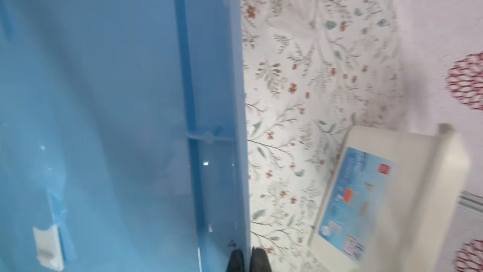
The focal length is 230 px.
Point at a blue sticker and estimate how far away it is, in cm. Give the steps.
Location: (360, 188)
Endpoints: (338, 249), (372, 155)
Size in the image = sqrt((372 - 338)^2 + (249 - 155)^2) = 100 px
True size: about 18.1 cm
Distance from the camera = focal length * true size / size in the image = 230 * 18.1 / 100 = 41.6 cm
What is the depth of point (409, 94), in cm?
67.1
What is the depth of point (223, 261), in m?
0.101
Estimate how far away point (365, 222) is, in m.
0.415
